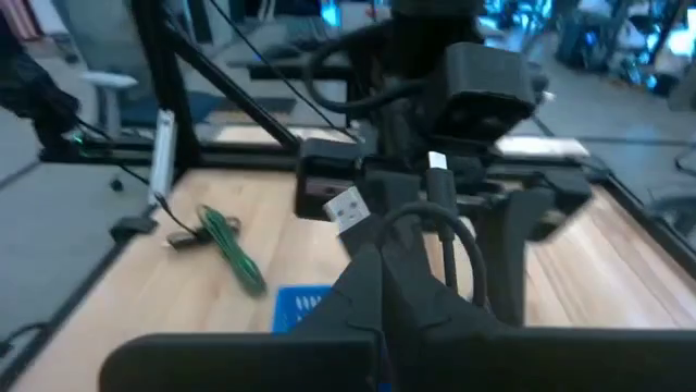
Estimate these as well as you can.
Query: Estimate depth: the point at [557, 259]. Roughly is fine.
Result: Roughly 45 centimeters.
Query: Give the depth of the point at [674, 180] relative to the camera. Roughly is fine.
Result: Roughly 223 centimeters.
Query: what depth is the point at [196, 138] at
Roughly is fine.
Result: Roughly 60 centimeters.
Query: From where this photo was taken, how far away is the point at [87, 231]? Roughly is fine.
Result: Roughly 167 centimeters.
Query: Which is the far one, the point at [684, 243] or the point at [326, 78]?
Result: The point at [326, 78].
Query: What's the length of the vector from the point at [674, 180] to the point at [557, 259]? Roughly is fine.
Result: Roughly 256 centimeters.
